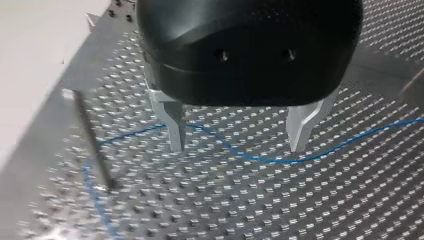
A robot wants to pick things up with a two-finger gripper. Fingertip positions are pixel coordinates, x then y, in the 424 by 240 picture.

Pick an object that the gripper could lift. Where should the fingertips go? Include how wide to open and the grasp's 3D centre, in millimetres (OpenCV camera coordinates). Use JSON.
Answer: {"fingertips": [[68, 139], [105, 125]], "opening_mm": 33, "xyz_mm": [-116, 2, 277]}

